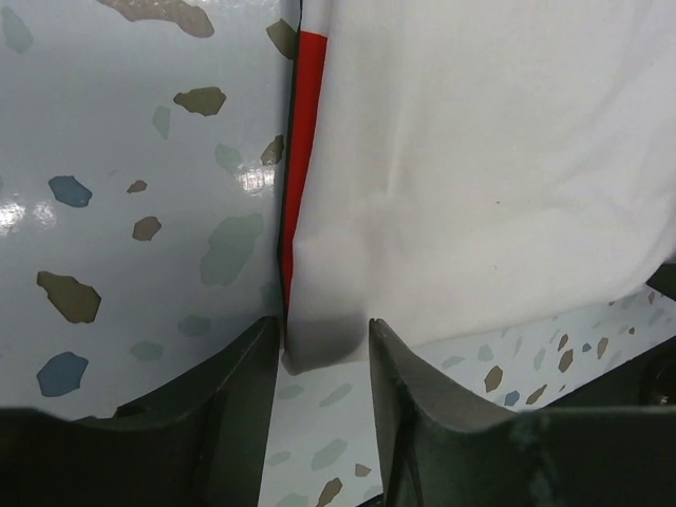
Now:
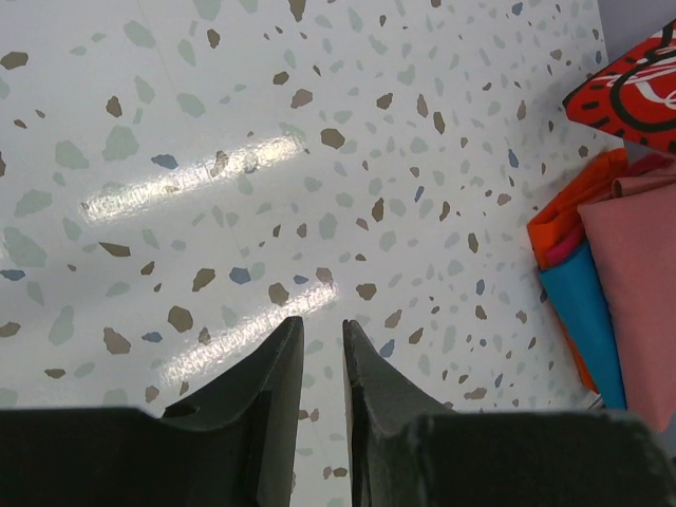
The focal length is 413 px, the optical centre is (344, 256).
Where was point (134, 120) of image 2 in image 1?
out of view
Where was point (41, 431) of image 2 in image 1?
on the gripper
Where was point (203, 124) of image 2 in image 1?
out of view
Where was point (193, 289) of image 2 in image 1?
out of view
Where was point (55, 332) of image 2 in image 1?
out of view
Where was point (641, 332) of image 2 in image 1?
out of view
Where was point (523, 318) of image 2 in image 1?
out of view
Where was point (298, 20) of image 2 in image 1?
out of view
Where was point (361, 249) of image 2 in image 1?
out of view
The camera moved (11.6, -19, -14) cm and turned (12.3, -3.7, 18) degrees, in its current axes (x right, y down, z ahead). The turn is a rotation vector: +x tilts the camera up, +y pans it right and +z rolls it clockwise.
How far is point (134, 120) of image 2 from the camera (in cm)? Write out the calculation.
In image 1: out of view, so can't triangulate
Depth by eye ≈ 26.0 cm
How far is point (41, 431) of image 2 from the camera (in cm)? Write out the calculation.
In image 1: it moves with the camera, so can't triangulate
Depth by eye ≈ 3.2 cm
